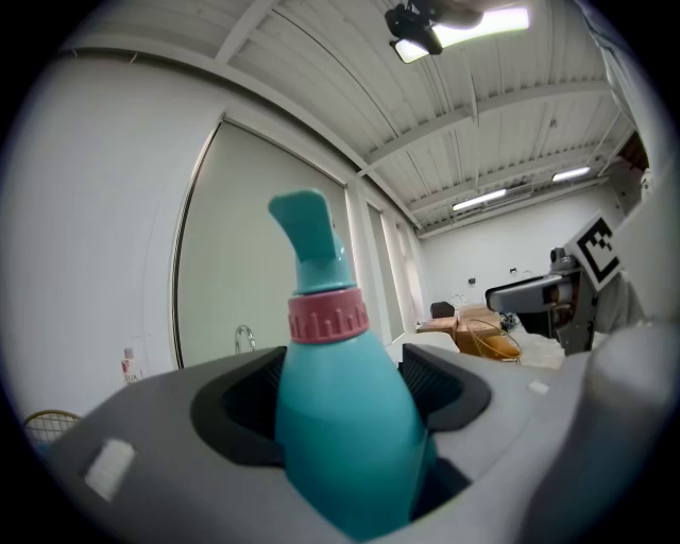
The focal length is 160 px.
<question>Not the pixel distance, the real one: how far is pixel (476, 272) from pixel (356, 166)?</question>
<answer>roughly 12.3 ft</answer>
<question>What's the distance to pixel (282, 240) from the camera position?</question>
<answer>roughly 3.5 ft</answer>
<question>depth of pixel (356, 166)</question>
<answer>roughly 6.4 ft</answer>
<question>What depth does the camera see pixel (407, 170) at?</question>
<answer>roughly 7.1 ft</answer>
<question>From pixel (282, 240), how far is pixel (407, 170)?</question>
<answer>roughly 7.4 ft</answer>
